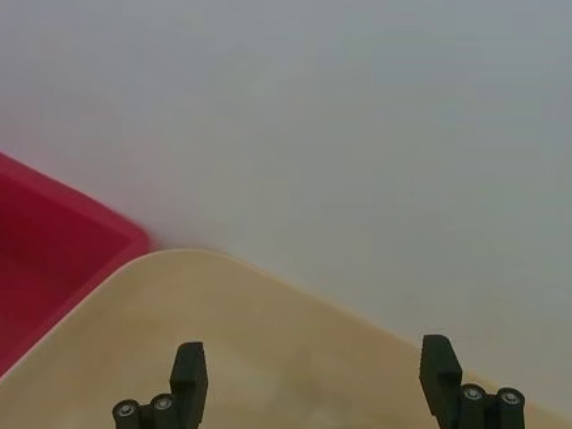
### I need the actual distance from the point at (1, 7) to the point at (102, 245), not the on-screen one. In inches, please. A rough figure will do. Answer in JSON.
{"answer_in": 5}

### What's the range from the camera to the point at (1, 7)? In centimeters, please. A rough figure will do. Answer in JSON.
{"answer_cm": 27}

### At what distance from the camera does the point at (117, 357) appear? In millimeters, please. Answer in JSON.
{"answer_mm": 279}

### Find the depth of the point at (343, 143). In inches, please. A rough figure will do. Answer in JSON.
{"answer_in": 9}

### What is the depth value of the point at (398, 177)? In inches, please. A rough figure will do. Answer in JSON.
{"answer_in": 9}

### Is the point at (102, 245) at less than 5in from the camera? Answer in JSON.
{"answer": false}

